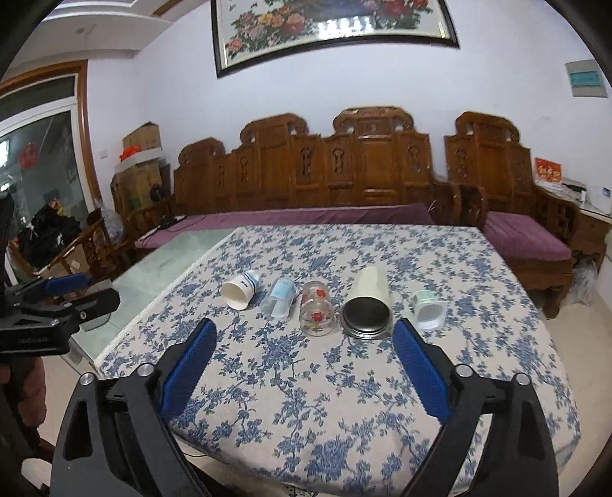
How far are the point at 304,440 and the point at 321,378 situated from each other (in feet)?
0.352

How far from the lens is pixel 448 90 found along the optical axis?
3.310ft

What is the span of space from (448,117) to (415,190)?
0.571 metres

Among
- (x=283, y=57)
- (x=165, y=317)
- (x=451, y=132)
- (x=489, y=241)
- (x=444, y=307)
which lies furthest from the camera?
(x=283, y=57)

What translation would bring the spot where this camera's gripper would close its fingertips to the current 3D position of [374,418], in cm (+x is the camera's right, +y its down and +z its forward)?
(9.3, 18.0, 12.4)

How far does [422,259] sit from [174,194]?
2118 millimetres

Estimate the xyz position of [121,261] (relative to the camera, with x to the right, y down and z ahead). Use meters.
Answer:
(-1.589, 0.032, 1.596)

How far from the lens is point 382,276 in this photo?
0.433m

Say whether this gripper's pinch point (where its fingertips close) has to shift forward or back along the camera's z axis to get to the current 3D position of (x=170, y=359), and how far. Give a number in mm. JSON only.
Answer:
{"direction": "back", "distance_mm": 51}

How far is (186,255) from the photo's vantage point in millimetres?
843

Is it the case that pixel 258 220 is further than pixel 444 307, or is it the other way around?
pixel 258 220

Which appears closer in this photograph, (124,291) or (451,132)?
(124,291)

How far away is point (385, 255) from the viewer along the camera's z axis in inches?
24.87

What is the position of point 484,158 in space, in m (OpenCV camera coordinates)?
(1.142, -0.632, 1.077)

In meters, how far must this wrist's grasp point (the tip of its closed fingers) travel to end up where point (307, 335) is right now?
0.307

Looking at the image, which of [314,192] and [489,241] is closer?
[489,241]

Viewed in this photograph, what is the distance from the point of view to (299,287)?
557 mm

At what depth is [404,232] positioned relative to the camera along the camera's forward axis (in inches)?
29.78

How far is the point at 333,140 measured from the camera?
4.559 ft

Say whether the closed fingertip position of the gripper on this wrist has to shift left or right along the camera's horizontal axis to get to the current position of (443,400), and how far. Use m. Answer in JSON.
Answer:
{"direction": "right", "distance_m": 0.048}

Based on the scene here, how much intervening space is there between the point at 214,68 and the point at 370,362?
2.162m

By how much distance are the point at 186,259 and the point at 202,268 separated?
15.6cm

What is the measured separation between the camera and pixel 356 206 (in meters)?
1.448

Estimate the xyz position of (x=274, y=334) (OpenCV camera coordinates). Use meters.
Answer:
(-0.057, 0.146, 0.428)

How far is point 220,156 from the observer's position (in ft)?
5.499

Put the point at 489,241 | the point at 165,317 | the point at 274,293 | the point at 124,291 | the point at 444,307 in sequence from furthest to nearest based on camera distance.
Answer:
the point at 489,241
the point at 124,291
the point at 165,317
the point at 274,293
the point at 444,307

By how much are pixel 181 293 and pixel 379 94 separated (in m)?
1.529
